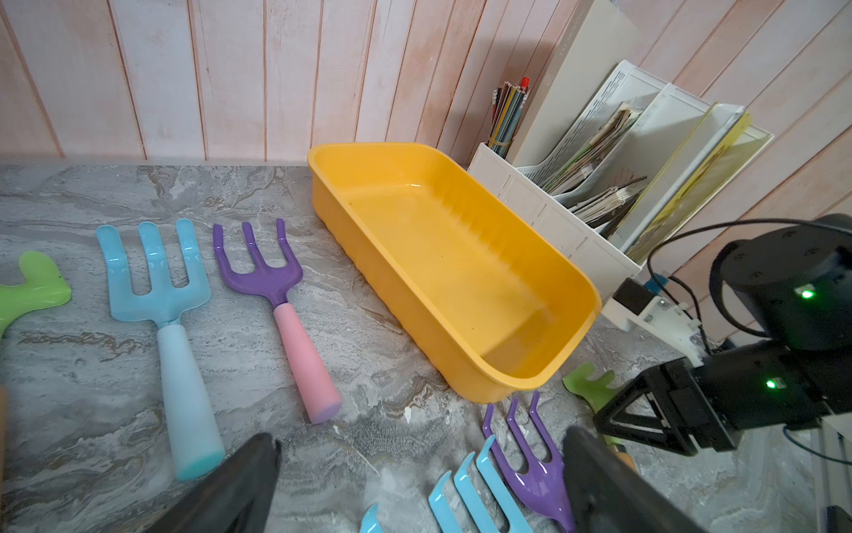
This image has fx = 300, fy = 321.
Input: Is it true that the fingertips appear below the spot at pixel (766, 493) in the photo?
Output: no
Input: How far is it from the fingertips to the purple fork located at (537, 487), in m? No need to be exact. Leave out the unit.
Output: 0.22
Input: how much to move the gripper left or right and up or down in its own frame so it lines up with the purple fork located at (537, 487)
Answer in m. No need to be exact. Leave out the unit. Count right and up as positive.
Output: 0.10, -0.18
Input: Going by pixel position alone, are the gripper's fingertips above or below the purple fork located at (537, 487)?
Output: above
